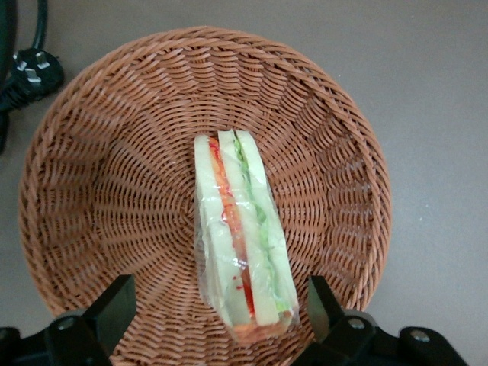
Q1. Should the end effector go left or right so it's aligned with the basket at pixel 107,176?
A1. left

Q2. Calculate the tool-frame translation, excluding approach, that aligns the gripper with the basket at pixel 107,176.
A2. left: 11.4 cm, up: 4.4 cm

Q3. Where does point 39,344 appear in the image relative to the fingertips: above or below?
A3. below

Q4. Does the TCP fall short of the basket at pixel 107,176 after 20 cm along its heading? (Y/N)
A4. N

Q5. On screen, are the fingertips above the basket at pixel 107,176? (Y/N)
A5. N

